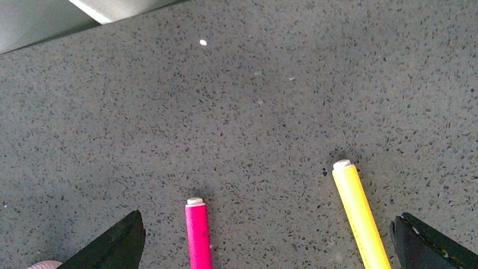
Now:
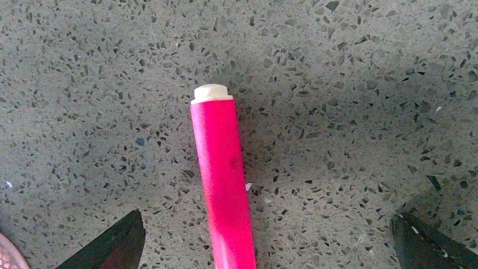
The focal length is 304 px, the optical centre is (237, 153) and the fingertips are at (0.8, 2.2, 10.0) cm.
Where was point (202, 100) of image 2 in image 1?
[190, 206]
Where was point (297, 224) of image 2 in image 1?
[234, 266]
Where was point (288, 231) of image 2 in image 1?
out of view
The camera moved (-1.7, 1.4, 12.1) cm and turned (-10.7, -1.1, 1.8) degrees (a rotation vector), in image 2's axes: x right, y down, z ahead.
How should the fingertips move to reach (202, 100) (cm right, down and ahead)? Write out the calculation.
Same point in image 1: (190, 206)
Lens distortion: small
Corrected for the turn = (190, 206) rotated by (10.7, 1.1, -1.8) degrees = (197, 150)
Parallax in y = 150 − 100 = 50 px
Pixels from centre = 150 − 153 = -3 px
Depth = (focal length × move down − pixels from centre × move ahead) / parallax = (304 × 1.4 − (-3) × 12.1) / 50 = (425.6 − (-36.3)) / 50 = 461.9 / 50 = 9.2 cm
Right of the camera = (x − centre x) × depth / focal length = (202 − 237) × 9.2 / 304 = -1.1 cm
Down from the camera = (y − centre y) × depth / focal length = (100 − 153) × 9.2 / 304 = -1.6 cm
Offset = (right, down, depth) − fingertips = (-1.1, -1.6, 9.2) − (0.8, 2.2, 10.0) = (-1.9, -3.8, -0.8) cm
If I closed now, would that point be between the fingertips? no
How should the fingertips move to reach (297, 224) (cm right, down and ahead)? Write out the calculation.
Same point in image 1: (234, 266)
Lens distortion: small
Corrected for the turn = (234, 266) rotated by (10.7, 1.1, -1.8) degrees = (242, 205)
Parallax in x = 242 − 297 = -55 px
Pixels from centre = 242 − 237 = 5 px
Depth = (focal length × move right − pixels from centre × move ahead) / parallax = (304 × (-1.7) − 5 × 12.1) / (-55) = (-516.8 − 60.5) / (-55) = -577.3 / (-55) = 10.5 cm
Right of the camera = (x − centre x) × depth / focal length = (297 − 237) × 10.5 / 304 = 2.1 cm
Down from the camera = (y − centre y) × depth / focal length = (224 − 153) × 10.5 / 304 = 2.5 cm
Offset = (right, down, depth) − fingertips = (2.1, 2.5, 10.5) − (0.8, 2.2, 10.0) = (1.3, 0.3, 0.5) cm
If I closed now, would that point be between the fingertips? yes
